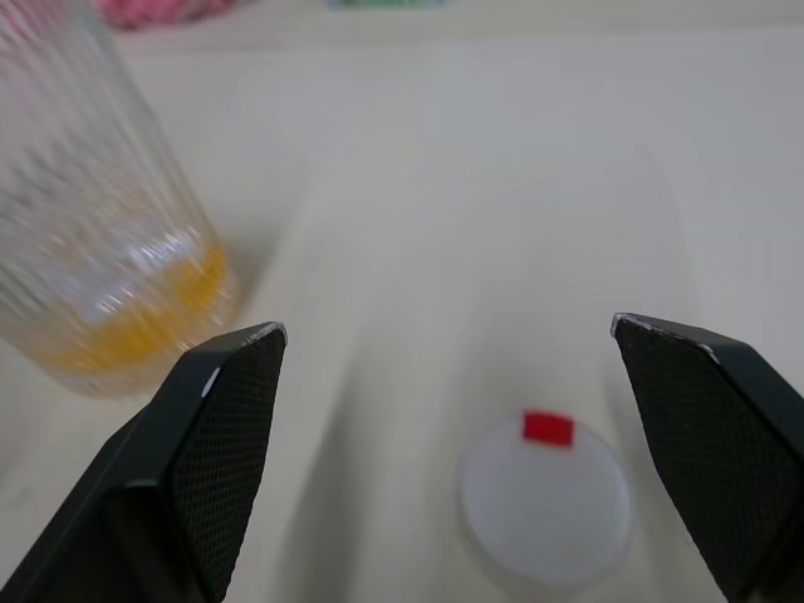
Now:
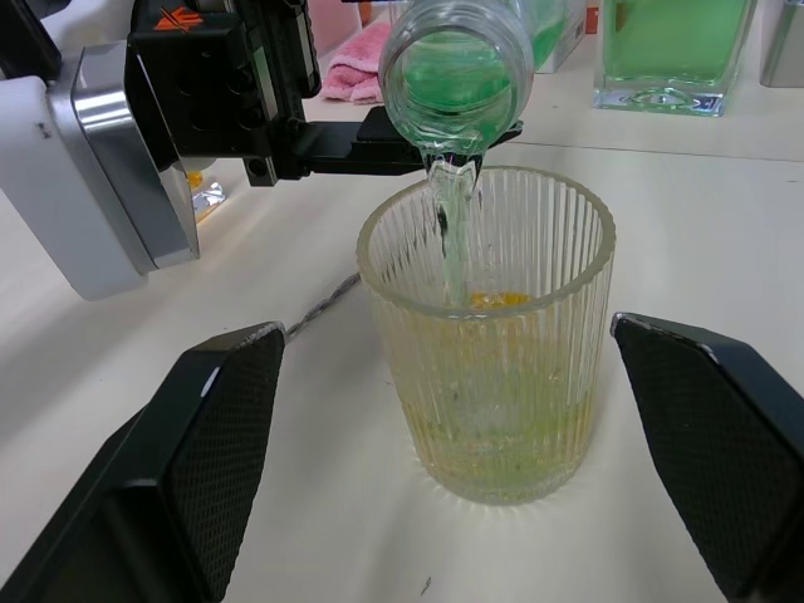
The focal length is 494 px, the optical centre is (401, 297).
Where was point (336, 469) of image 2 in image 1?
out of view
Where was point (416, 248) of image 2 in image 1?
out of view
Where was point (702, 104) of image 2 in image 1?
out of view
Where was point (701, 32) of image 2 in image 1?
out of view
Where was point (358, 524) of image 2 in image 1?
out of view
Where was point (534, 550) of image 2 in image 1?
hidden
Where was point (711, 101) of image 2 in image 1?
out of view
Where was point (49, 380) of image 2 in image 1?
out of view
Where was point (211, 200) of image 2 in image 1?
out of view
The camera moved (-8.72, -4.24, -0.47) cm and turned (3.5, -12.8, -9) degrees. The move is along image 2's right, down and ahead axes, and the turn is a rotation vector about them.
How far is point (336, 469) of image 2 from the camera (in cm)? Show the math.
Same point in image 1: out of view, so can't triangulate
Depth ≈ 19.5 cm
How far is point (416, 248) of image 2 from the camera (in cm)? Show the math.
Same point in image 1: out of view, so can't triangulate
Depth ≈ 15.9 cm
